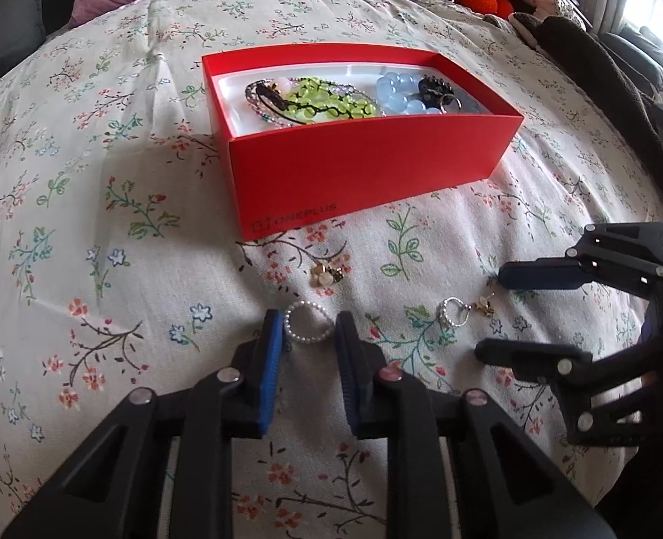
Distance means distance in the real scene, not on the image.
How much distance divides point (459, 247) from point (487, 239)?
24 millimetres

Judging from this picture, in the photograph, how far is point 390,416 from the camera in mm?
67

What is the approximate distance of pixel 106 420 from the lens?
51 mm

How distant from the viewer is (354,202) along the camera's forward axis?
5.51 inches

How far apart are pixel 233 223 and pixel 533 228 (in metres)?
0.19

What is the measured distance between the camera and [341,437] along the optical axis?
96mm

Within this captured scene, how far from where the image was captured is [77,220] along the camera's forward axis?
0.11m

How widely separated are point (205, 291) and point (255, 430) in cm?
6.9

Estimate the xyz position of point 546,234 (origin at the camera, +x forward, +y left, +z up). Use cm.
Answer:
(16.7, -15.7, 2.2)

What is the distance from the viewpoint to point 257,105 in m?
0.11

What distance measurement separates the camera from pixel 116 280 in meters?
0.10

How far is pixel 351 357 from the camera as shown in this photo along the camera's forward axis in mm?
90

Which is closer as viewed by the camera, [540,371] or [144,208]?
[540,371]

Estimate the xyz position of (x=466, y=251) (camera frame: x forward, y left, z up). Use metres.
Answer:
(0.151, -0.076, 0.009)

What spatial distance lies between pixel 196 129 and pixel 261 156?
0.345 ft

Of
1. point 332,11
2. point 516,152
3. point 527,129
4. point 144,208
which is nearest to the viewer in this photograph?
point 144,208

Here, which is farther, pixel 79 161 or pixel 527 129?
pixel 527 129

